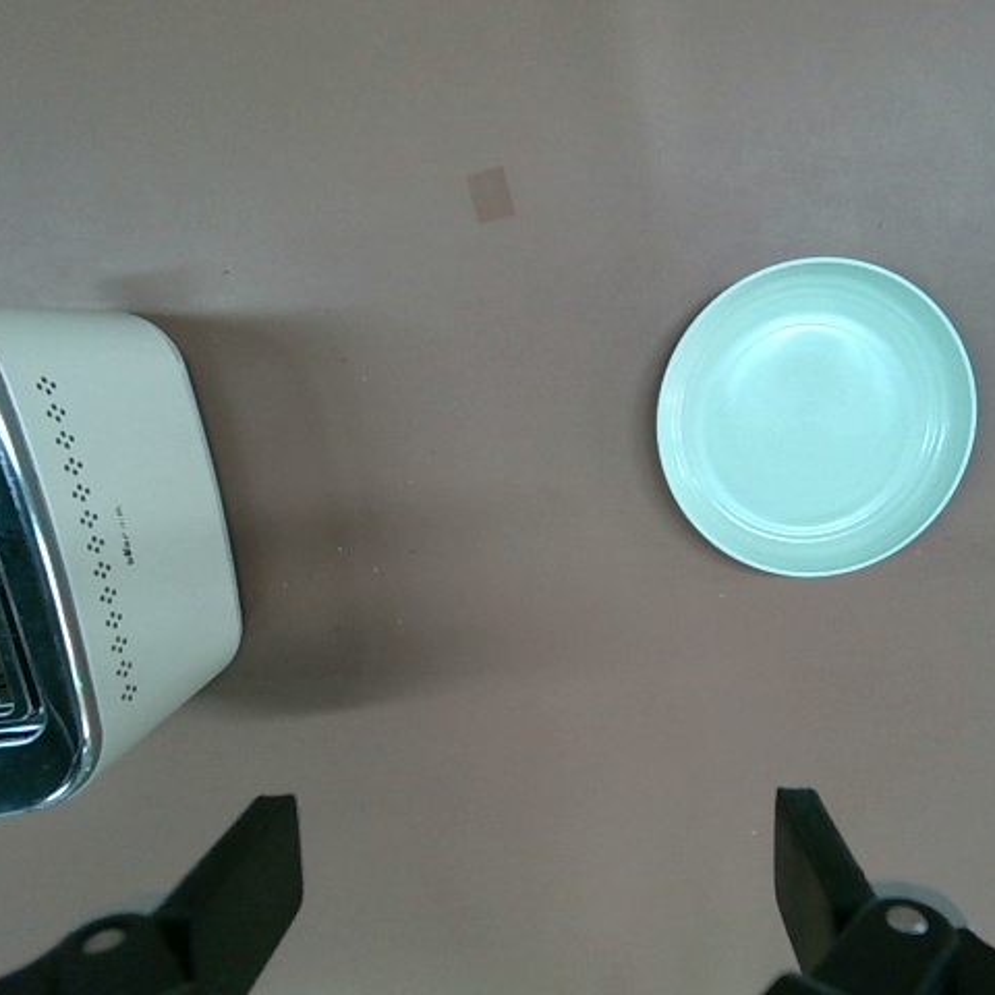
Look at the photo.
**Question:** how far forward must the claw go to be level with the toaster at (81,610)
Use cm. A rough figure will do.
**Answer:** Still 22 cm.

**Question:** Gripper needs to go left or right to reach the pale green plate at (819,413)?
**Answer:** It's right for the pale green plate at (819,413).

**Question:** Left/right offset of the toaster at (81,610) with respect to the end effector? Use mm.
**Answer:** That's 234 mm to the left.

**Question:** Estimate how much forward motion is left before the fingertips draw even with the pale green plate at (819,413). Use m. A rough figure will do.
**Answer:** Approx. 0.36 m.

